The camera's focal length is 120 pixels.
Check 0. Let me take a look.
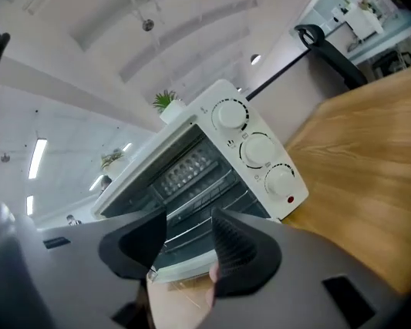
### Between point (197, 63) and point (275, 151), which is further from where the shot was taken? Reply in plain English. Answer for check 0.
Between point (275, 151) and point (197, 63), the more distant from the lens is point (197, 63).

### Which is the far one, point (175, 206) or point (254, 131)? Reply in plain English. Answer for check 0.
Checking point (175, 206) against point (254, 131), the farther from the camera turns out to be point (175, 206).

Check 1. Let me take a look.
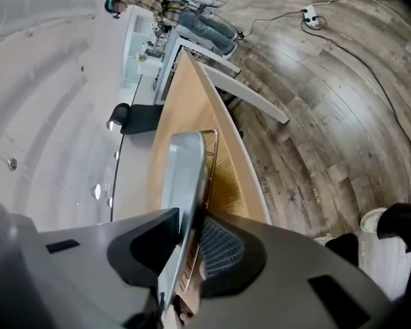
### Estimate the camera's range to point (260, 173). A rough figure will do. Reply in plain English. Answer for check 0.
Point (260, 173) sits 0.17 m from the camera.

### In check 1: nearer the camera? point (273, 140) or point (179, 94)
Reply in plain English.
Of point (179, 94) and point (273, 140), the one nearer the lens is point (179, 94).

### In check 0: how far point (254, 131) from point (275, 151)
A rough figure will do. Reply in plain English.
The distance from point (254, 131) to point (275, 151) is 0.04 m.

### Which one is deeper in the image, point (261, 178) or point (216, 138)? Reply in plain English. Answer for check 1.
Comparing how far point (216, 138) and point (261, 178) are from the camera, the farther is point (261, 178).

